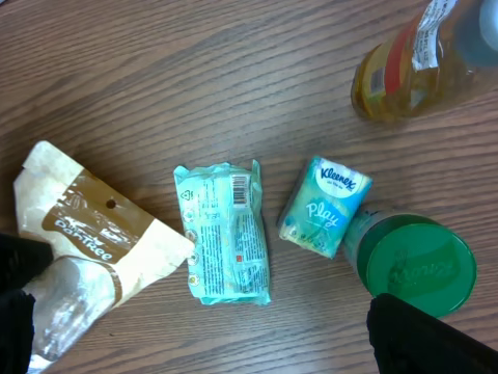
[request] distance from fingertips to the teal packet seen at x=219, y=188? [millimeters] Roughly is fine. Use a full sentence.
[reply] The straight-line distance between the gripper tips and the teal packet seen at x=219, y=188 is 201 millimetres.
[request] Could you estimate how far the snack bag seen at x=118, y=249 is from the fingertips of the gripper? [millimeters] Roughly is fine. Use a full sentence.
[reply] The separation between the fingertips and the snack bag seen at x=118, y=249 measures 213 millimetres.
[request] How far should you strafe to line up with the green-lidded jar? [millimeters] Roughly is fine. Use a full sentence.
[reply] Measured sideways from the fingers, the position of the green-lidded jar is 129 millimetres right.
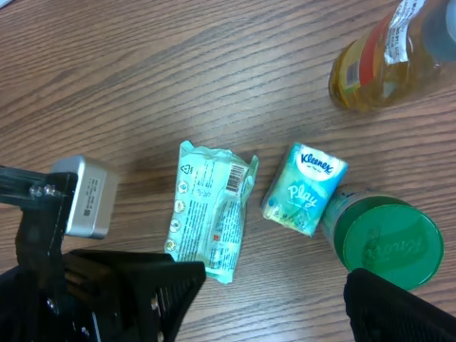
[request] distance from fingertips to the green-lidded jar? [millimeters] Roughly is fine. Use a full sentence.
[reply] The straight-line distance between the gripper tips and the green-lidded jar is 177 millimetres.
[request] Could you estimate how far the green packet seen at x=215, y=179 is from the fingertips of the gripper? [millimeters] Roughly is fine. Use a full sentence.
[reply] The separation between the fingertips and the green packet measures 199 millimetres.
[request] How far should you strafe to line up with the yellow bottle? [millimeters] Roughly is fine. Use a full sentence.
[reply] Measured sideways from the fingers, the position of the yellow bottle is 108 millimetres right.
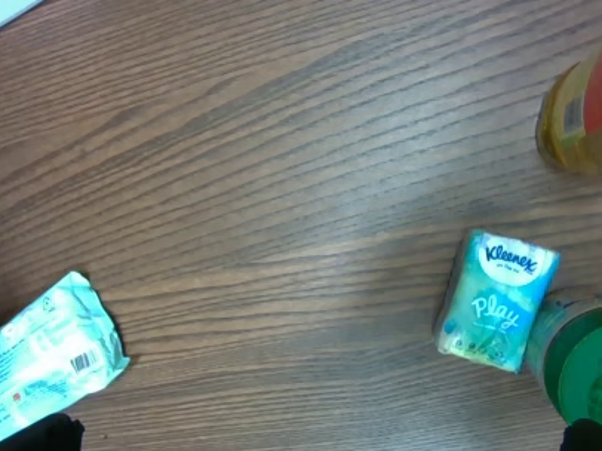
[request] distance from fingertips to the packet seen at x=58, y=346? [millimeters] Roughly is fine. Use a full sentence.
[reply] The straight-line distance between the gripper tips and the packet seen at x=58, y=346 is 308 millimetres.
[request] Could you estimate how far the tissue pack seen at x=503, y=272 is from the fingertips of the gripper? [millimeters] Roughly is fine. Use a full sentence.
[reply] The separation between the fingertips and the tissue pack seen at x=503, y=272 measures 198 millimetres.
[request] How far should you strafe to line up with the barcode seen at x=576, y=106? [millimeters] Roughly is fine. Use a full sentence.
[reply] Measured sideways from the fingers, the position of the barcode seen at x=576, y=106 is 111 millimetres right.
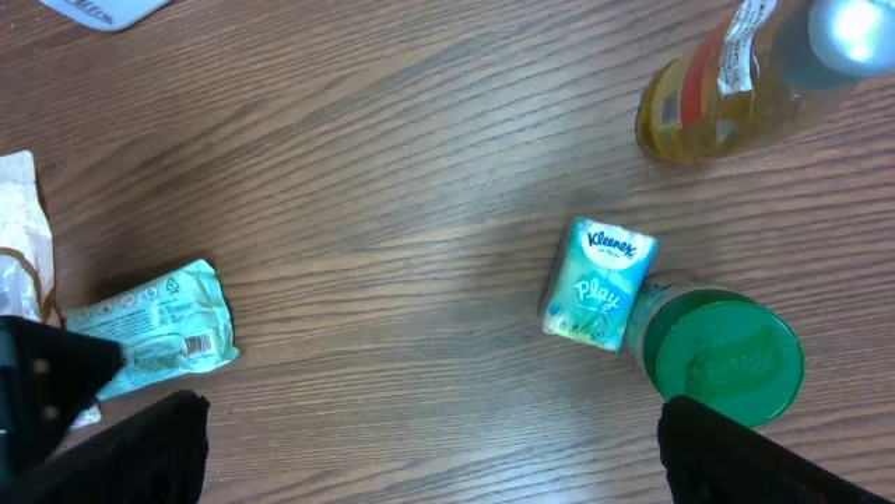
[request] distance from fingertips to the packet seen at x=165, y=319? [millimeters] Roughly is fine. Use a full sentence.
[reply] The straight-line distance between the gripper tips and the packet seen at x=165, y=319 is 318 millimetres.
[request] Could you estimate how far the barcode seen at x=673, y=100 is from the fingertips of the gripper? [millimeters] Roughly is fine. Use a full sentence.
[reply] The separation between the fingertips and the barcode seen at x=673, y=100 measures 200 millimetres.
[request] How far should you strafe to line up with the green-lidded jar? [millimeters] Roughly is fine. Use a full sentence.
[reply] Measured sideways from the fingers, the position of the green-lidded jar is 129 millimetres right.
